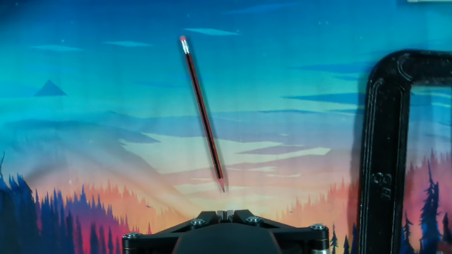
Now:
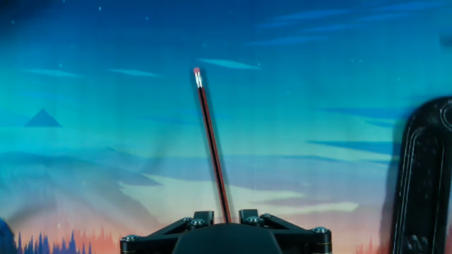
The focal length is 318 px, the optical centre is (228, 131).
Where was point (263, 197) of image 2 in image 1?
[247, 147]
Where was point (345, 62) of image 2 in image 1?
[314, 25]
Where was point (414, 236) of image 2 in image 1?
[379, 173]
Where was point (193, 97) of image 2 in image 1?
[181, 62]
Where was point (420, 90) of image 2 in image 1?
[381, 46]
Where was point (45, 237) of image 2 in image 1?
[59, 192]
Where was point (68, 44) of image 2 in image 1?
[68, 21]
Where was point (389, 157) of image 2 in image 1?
[355, 107]
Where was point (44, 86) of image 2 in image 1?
[49, 59]
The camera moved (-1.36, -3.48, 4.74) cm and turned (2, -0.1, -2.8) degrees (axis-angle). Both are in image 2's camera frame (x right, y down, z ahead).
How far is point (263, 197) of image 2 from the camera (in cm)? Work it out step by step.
Match in image 1: (247, 147)
Lens distortion: small
With the camera's turn undone = (247, 147) rotated by (-2, 0.1, 2.8) degrees = (247, 159)
Parallax in y = 159 − 197 = -38 px
Pixels from centre = 159 − 131 = 28 px
Depth = (focal length × move down − pixels from centre × move ahead) ÷ parallax = (318 × (-3.48) − 28 × 4.74) ÷ (-38) = (-1106.64 − 132.72) ÷ (-38) = -1239.36 ÷ (-38) = 32.6 cm
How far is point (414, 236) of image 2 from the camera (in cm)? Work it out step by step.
Match in image 1: (379, 173)
Lens distortion: small
With the camera's turn undone = (379, 173) rotated by (-2, 0.1, 2.8) degrees = (378, 192)
Parallax in y = 192 − 236 = -44 px
Pixels from centre = 192 − 131 = 61 px
Depth = (focal length × move down − pixels from centre × move ahead) ÷ parallax = (318 × (-3.48) − 61 × 4.74) ÷ (-44) = (-1106.64 − 289.14) ÷ (-44) = -1395.78 ÷ (-44) = 31.7 cm
